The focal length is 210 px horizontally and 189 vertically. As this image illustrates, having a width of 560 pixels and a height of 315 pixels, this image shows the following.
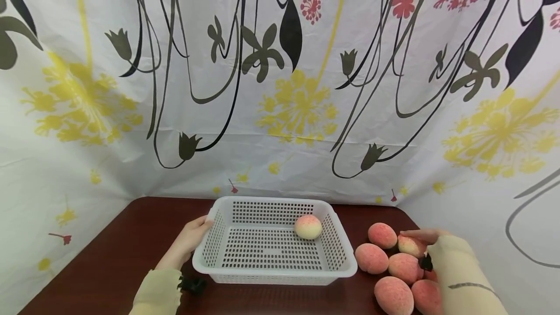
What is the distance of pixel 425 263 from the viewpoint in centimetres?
46.8

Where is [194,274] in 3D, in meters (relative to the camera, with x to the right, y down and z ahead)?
(-0.163, 0.262, 0.421)

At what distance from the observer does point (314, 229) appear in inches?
23.12

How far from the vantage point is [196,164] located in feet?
2.314

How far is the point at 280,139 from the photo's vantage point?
668 mm

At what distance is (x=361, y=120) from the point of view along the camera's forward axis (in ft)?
2.073

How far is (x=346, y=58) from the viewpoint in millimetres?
564

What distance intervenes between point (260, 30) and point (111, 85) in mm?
379

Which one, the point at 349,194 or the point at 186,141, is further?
the point at 349,194

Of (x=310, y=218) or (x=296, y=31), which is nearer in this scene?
(x=296, y=31)

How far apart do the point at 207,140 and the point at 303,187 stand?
0.369 meters

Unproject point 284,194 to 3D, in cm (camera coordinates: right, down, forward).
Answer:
(3.2, 15.2, 75.6)

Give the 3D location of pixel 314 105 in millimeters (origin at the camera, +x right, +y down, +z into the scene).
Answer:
(117, -171, 625)

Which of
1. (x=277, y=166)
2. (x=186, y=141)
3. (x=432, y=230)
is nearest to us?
(x=432, y=230)

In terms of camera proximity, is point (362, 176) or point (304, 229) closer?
point (304, 229)

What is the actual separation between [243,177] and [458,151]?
0.633 meters

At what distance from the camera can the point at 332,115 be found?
629 millimetres

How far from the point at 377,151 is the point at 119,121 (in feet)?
2.530

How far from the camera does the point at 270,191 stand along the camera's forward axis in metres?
0.750

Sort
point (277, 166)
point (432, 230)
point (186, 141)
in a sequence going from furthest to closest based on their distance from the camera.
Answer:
point (277, 166), point (186, 141), point (432, 230)

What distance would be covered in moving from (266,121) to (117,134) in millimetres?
423

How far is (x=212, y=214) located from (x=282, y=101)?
1.316ft

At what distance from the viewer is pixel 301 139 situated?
66.9cm
